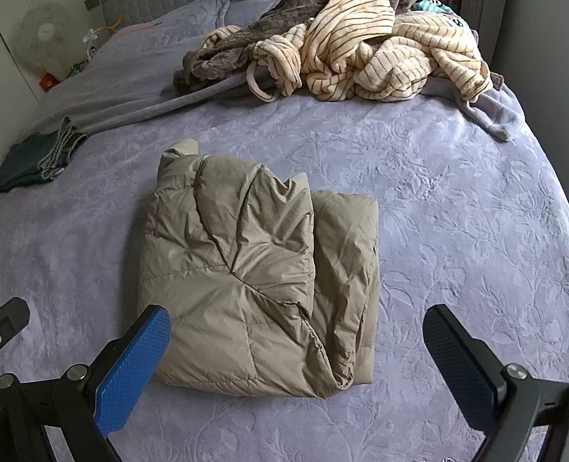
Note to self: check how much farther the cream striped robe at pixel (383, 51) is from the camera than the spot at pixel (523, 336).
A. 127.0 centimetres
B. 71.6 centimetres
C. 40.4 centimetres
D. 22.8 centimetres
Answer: D
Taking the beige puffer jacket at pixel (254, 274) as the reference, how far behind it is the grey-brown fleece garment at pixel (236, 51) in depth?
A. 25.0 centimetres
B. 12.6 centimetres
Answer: A
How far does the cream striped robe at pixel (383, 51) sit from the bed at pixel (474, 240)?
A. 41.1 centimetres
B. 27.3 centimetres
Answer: A
